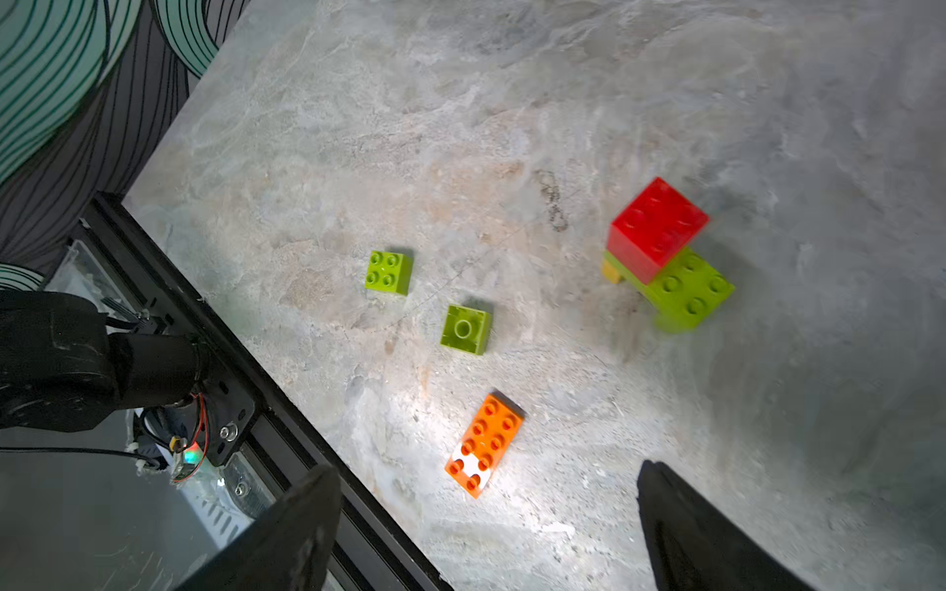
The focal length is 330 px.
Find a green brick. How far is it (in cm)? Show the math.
Location: (464, 330)
Edge pixels: (444, 323), (489, 335)
Size in the image = √((489 − 444)² + (335 − 323)²) = 47 px
Actual size ≈ 3.6 cm
Depth = focal length × actual size / size in the image = 330 × 3.6 / 47 = 25.3 cm
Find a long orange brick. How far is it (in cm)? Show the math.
Location: (485, 444)
Edge pixels: (465, 431), (503, 455)
Size in the image = √((503 − 465)² + (455 − 431)²) = 45 px
Actual size ≈ 3.2 cm
Depth = focal length × actual size / size in the image = 330 × 3.2 / 45 = 23.5 cm
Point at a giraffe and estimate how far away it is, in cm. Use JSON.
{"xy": [660, 251], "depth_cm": 15.4}
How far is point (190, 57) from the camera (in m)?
0.453
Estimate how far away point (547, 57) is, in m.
0.294
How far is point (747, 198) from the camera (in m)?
0.235
